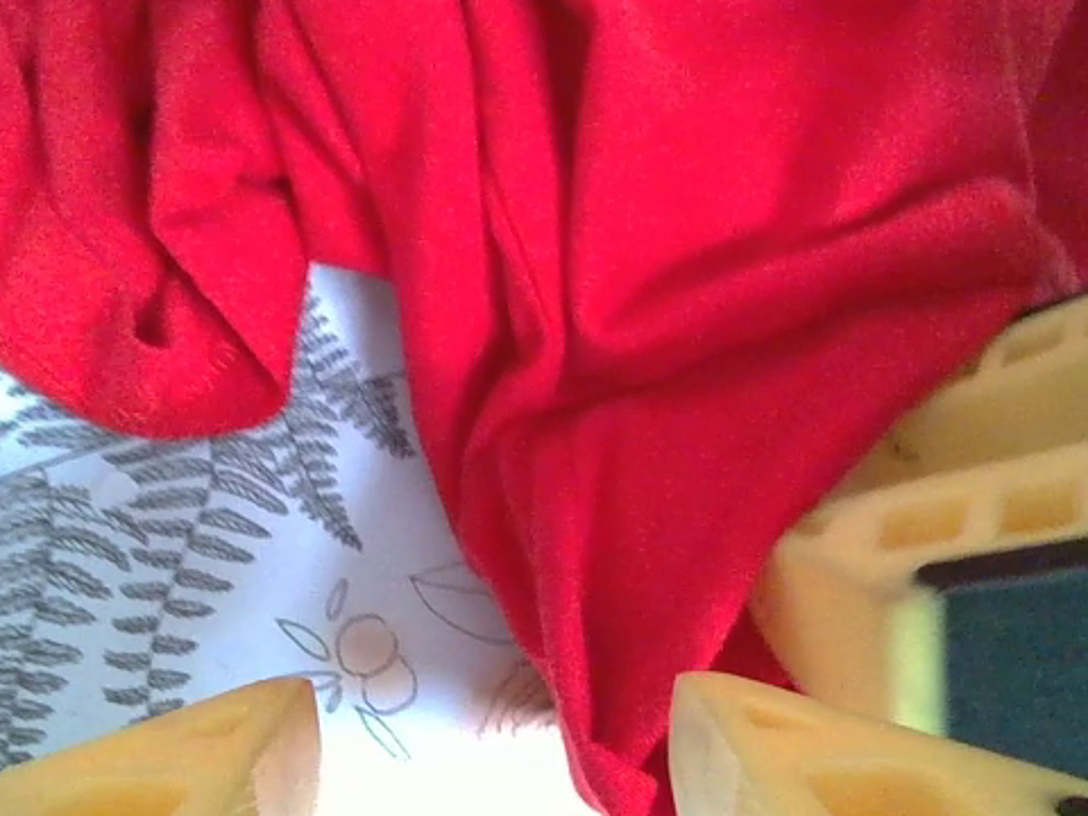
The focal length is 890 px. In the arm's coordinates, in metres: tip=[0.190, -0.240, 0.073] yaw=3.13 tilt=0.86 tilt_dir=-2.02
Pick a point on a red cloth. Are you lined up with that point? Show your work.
Red cloth: at (708, 141)
Spot straight below the gripper: (335, 700)
Error right in the picture ~ 0.040 m
Error up in the picture ~ 0.083 m
Picture right, in the arm's axes = (cos(yaw), sin(yaw)) = (cos(3.13), sin(3.13)) = (-1.000, 0.012)
Picture up, in the arm's axes = (-sin(yaw), cos(yaw)) = (-0.012, -1.000)
Move = error right * picture right + error up * picture up = 0.040 * (-1.000, 0.012) + 0.083 * (-0.012, -1.000) = (-0.041, -0.083) m
New position = tip + move = (0.190, -0.240) + (-0.041, -0.083) = (0.149, -0.323) m
Distance to move = sqrt((-0.041)**2 + (-0.083)**2) = 0.093 m
Lined up (within 0.02 m)? 0.093 >= 0.02, so no
